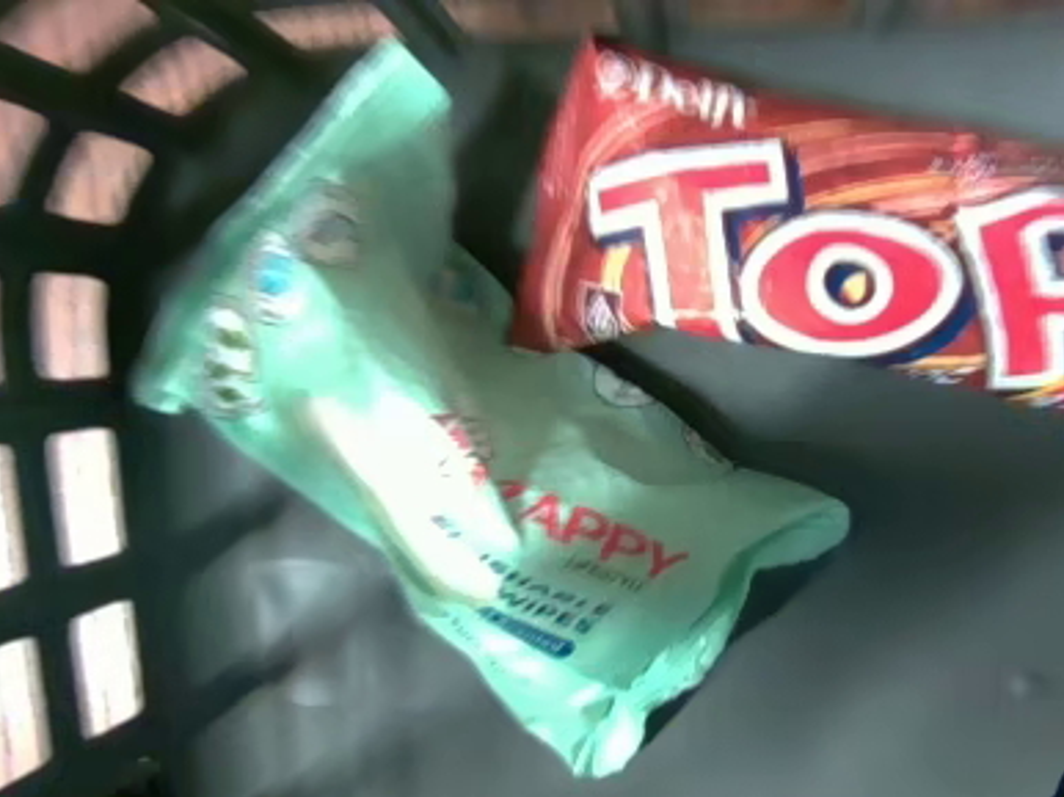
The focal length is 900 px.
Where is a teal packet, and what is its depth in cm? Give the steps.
Location: (574, 533)
Endpoints: (245, 200), (718, 650)
Span in pixels = sqrt((718 - 245)^2 + (650 - 200)^2) = 653 px
True span ≈ 10.2 cm
Distance from the camera = focal length * true span / span in pixels = 900 * 10.2 / 653 = 14.1 cm
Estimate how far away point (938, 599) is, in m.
0.169
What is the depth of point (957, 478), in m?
0.164
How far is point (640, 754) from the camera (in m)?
0.185
